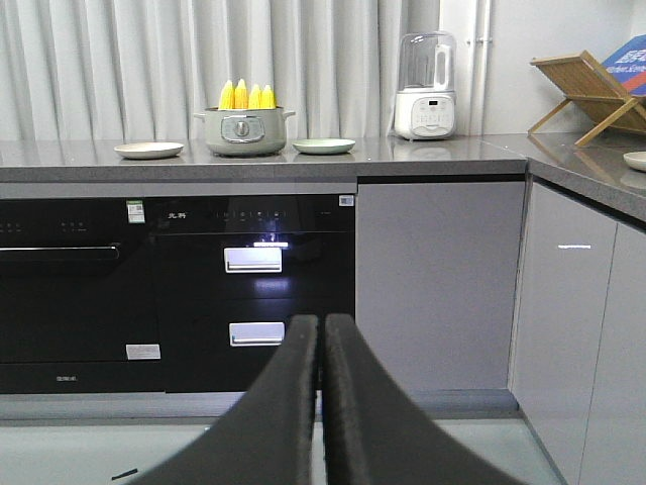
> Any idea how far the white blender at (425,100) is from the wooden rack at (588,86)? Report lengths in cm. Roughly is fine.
approx 50 centimeters
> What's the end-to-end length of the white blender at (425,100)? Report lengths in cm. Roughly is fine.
It's about 36 centimeters long.
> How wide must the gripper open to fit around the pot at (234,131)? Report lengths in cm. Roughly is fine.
I'd estimate 13 centimeters.
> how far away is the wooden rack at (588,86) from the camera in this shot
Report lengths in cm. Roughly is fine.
Its depth is about 158 centimeters.
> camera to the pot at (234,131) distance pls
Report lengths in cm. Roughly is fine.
Looks like 140 centimeters.
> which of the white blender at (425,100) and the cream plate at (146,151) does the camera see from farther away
The white blender, by depth.
